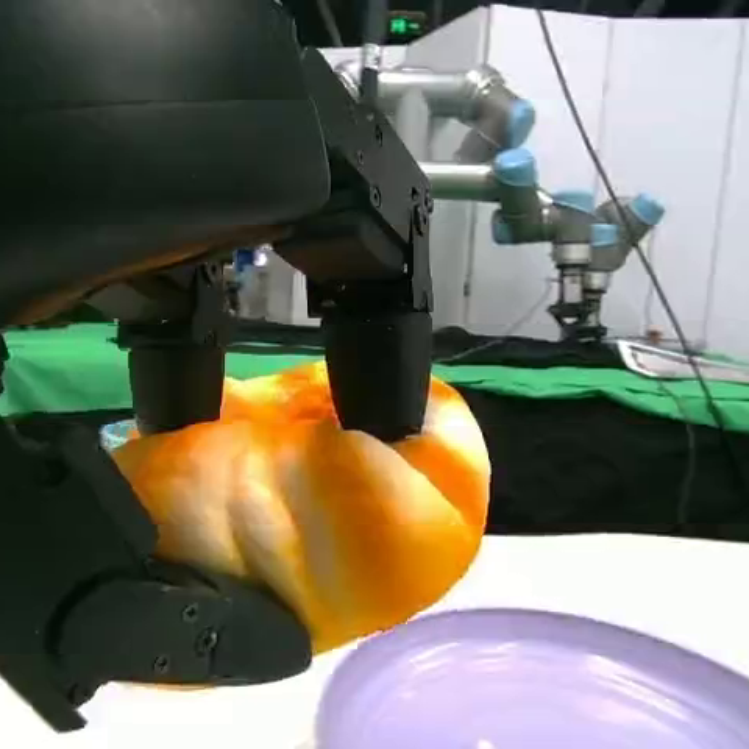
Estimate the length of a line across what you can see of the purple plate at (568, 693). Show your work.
Real size ~ 18.2 cm
Edges: (330, 678), (748, 678)
Apparent size = 748 - 330 = 418 px
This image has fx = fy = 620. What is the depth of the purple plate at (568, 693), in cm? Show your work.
Distance = focal length * real size / apparent size = 620 * 18.2 / 418 = 27.0 cm
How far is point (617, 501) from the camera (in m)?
0.752
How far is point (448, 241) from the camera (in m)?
2.017
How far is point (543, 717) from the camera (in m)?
0.271
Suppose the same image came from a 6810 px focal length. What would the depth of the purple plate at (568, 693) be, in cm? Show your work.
Distance = focal length * real size / apparent size = 6810 * 18.2 / 418 = 296.5 cm
